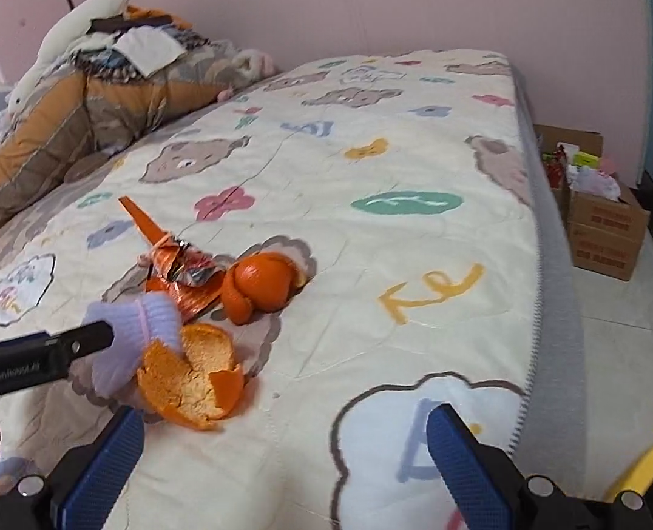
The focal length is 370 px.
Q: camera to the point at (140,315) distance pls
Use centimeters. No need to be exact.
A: About 23 centimeters
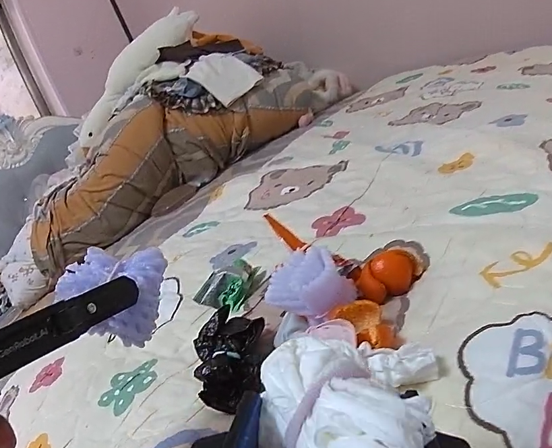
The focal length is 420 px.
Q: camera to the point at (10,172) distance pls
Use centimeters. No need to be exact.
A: About 180 centimeters
